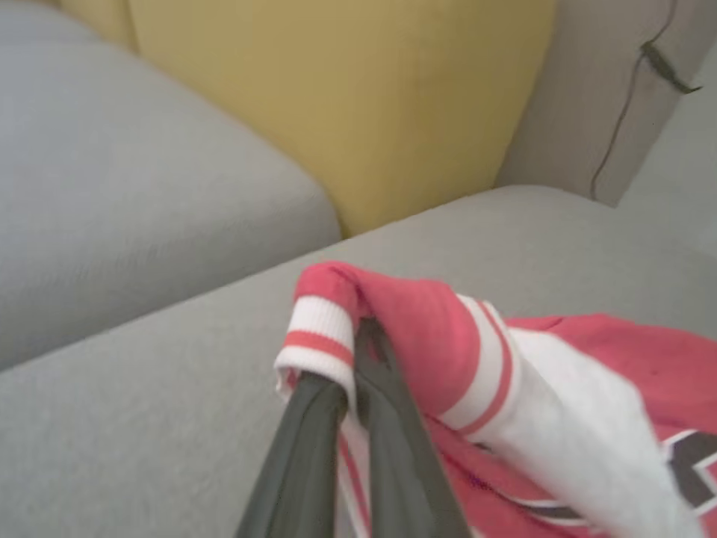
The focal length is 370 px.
Q1. Is point (437,271) less than 7 in out from the lens?
A. No B. Yes
A1. A

Q2. Between point (643,75) and point (275,119), which is at greater depth?
A. point (275,119) B. point (643,75)
A2. A

Q3. What is the depth value of point (46,195)?
A. 8.0 in B. 14.3 in
A3. B

Q4. Distance of point (86,232) from camera < 20 in?
A. No B. Yes
A4. B

Q5. Depth estimate for point (578,338), please.
A. 4.8 in B. 8.6 in C. 1.5 in D. 2.6 in
A5. B

Q6. depth of point (530,507)
A. 3.4 in B. 14.8 in C. 9.0 in D. 5.5 in
A6. D

Q7. Distance from point (46,195) to point (437,271)?
A. 28.5 in B. 8.8 in C. 15.8 in
A7. C

